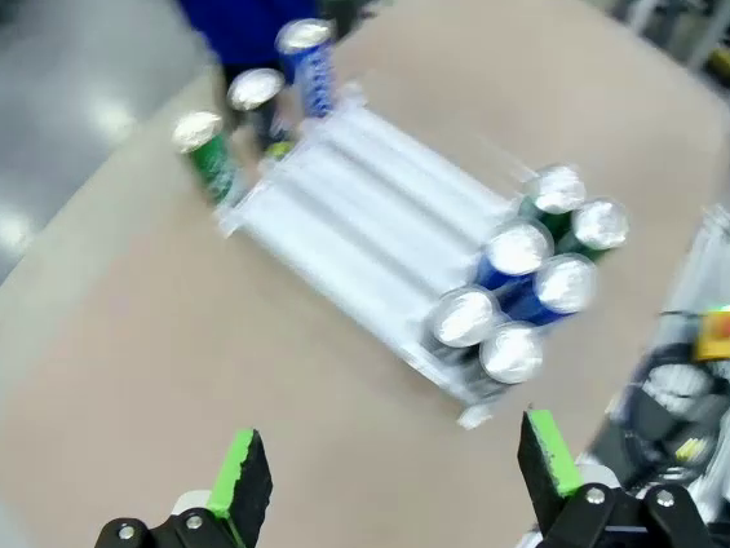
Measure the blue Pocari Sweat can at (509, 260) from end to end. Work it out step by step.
True span ≈ 7.3 cm
Edges: (490, 289), (537, 222)
Apparent span = √((537 - 490)² + (289 - 222)²) = 82 px
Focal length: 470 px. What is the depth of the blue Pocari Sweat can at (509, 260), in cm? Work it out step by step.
Depth = focal length · true span / apparent span = 470 · 7.3 / 82 = 41.8 cm
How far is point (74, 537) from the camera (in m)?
0.45
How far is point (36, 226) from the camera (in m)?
1.58
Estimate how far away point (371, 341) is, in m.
0.51
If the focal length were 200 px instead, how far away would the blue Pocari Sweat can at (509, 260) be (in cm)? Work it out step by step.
Depth = focal length · true span / apparent span = 200 · 7.3 / 82 = 17.8 cm
